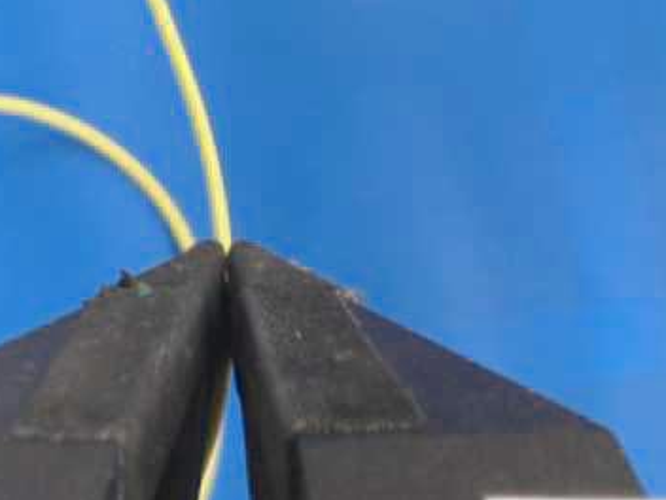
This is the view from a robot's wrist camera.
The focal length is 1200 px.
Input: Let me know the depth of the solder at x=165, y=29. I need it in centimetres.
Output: 27.6 centimetres
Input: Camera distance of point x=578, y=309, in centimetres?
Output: 29.2 centimetres
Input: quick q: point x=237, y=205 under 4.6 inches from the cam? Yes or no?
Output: no
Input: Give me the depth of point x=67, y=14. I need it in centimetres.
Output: 27.7 centimetres
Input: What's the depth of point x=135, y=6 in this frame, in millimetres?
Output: 279 millimetres
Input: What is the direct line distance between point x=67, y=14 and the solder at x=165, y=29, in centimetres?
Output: 2.4 centimetres
